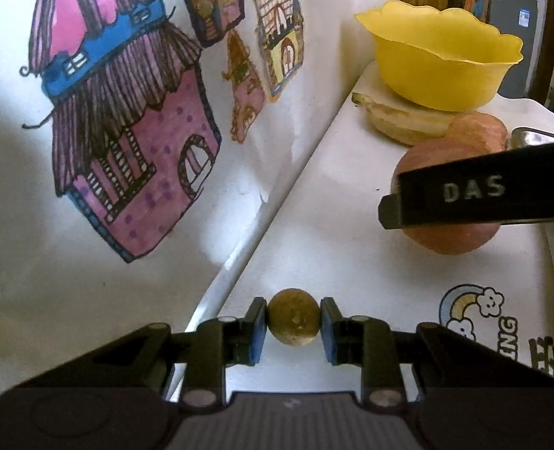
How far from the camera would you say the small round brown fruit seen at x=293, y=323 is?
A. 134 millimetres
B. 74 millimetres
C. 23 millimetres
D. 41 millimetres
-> A
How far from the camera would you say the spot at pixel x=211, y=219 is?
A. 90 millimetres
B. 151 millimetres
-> B
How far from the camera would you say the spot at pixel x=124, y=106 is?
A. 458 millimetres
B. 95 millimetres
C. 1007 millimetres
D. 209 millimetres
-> B
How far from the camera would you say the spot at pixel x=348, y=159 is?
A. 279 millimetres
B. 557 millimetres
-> A
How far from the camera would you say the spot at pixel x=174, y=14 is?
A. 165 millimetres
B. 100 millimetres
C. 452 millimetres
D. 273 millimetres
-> B
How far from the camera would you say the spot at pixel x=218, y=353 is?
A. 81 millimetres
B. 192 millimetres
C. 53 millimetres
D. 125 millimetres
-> A
